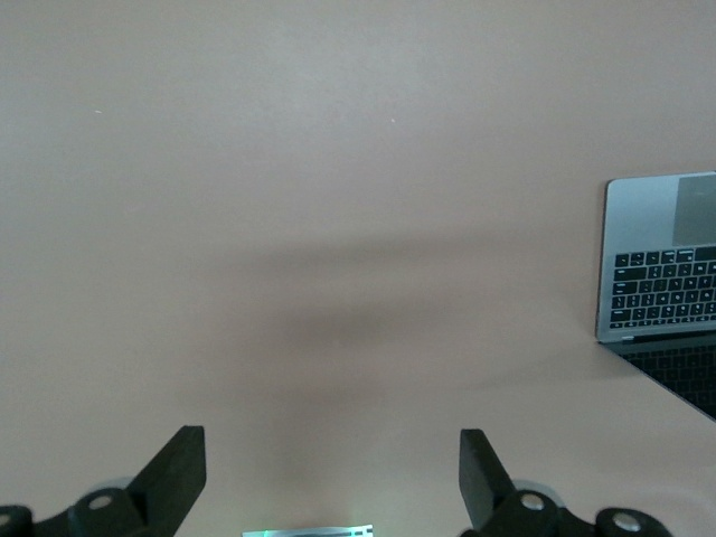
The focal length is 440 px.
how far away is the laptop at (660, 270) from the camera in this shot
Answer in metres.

Close to 0.54m.

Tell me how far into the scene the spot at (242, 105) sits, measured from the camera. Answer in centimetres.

Somewhere near 48cm.

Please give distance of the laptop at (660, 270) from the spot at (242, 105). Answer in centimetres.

The distance is about 54cm.

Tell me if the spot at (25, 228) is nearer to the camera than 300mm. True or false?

false

